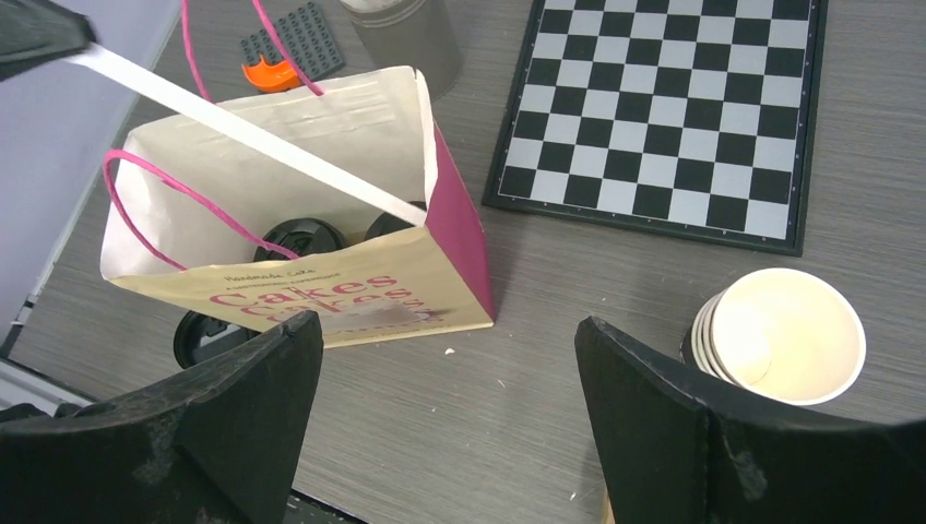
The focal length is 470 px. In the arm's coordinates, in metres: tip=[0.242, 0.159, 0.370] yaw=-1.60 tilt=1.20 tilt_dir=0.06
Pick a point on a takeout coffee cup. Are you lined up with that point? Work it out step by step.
Takeout coffee cup: at (776, 333)
Where the gripper would land if lowered straight down: (529, 393)
Error right in the image ~ 0.174 m
Error up in the image ~ 0.026 m
Image right, in the arm's axes = (cos(yaw), sin(yaw)) = (cos(-1.60), sin(-1.60)) = (-0.029, -1.000)
Image up, in the arm's axes = (-sin(yaw), cos(yaw)) = (1.000, -0.029)
Move = error right * image right + error up * image up = 0.174 * (-0.029, -1.000) + 0.026 * (1.000, -0.029) = (0.021, -0.175) m
New position = tip + move = (0.242, 0.159) + (0.021, -0.175) = (0.263, -0.016) m
Distance to move = sqrt(0.021**2 + (-0.175)**2) = 0.176 m
Lined up (within 0.02 m)? 0.176 >= 0.02, so no
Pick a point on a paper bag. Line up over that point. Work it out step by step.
Paper bag: at (400, 286)
Where the gripper would land if lowered straight down: (529, 393)
Error right in the image ~ -0.076 m
Error up in the image ~ 0.065 m
Image right, in the arm's axes = (cos(yaw), sin(yaw)) = (cos(-1.60), sin(-1.60)) = (-0.029, -1.000)
Image up, in the arm's axes = (-sin(yaw), cos(yaw)) = (1.000, -0.029)
Move = error right * image right + error up * image up = -0.076 * (-0.029, -1.000) + 0.065 * (1.000, -0.029) = (0.067, 0.074) m
New position = tip + move = (0.242, 0.159) + (0.067, 0.074) = (0.309, 0.233) m
Distance to move = sqrt(0.067**2 + 0.074**2) = 0.100 m
Lined up already (within 0.02 m)? 0.100 >= 0.02, so no
